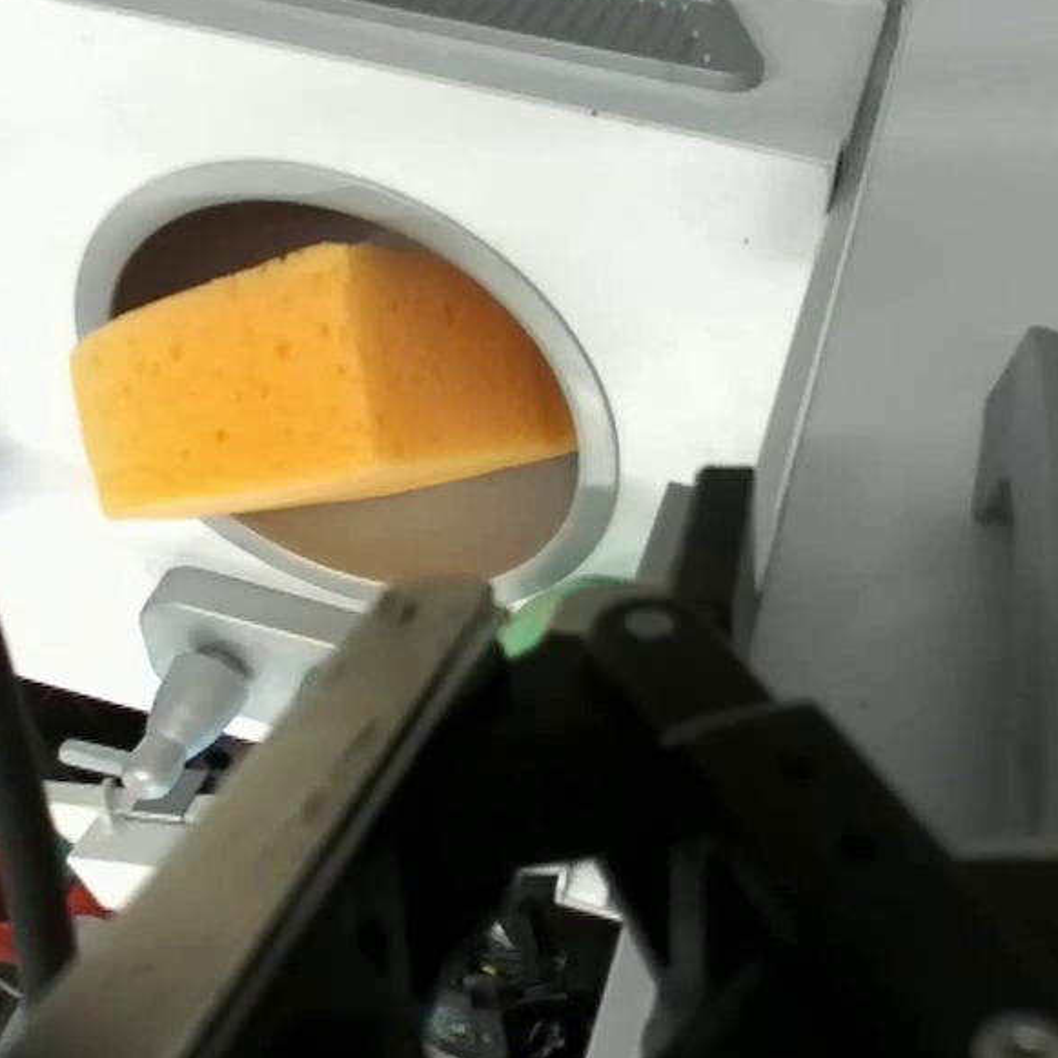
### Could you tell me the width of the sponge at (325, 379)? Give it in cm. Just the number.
6

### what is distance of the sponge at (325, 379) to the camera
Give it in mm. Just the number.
324

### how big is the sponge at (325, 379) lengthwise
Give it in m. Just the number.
0.12

